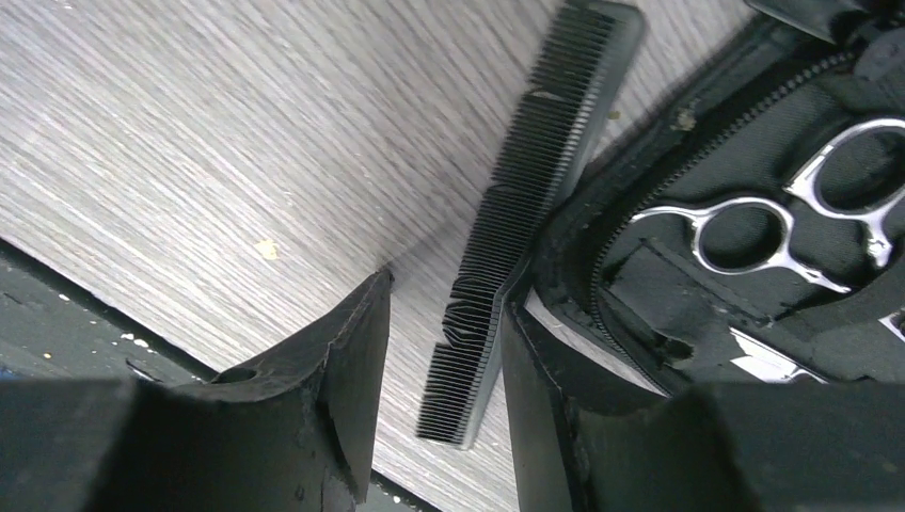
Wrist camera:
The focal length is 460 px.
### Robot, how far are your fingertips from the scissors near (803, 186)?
102 mm

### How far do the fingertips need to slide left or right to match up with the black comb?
35 mm to the right

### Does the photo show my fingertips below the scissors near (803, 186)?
yes

